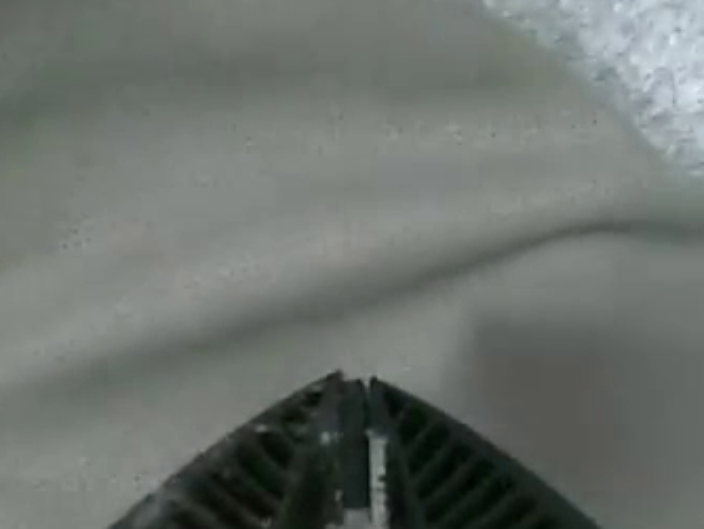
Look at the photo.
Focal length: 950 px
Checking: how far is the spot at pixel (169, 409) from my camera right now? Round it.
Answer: 17 cm
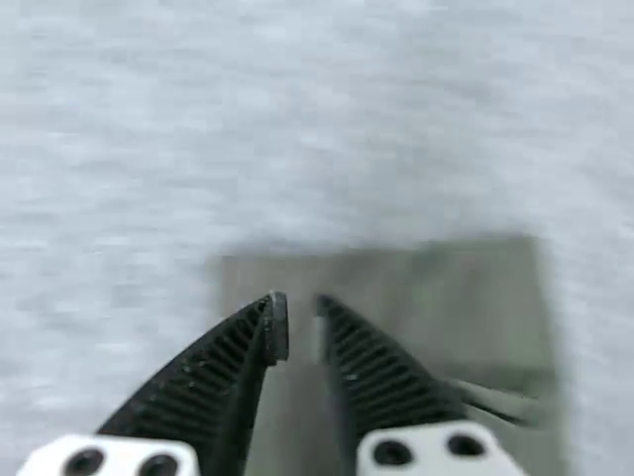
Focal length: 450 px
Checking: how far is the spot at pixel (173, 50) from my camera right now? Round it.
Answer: 21 cm
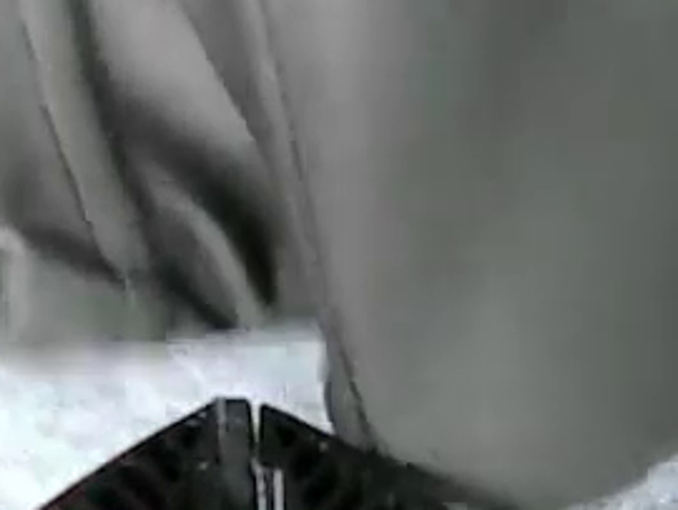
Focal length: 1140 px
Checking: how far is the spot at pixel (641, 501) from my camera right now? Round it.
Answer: 15 cm
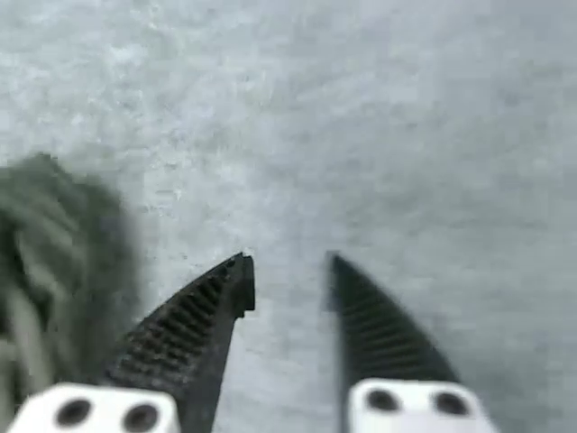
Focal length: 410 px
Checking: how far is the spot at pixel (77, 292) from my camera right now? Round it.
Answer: 18 cm
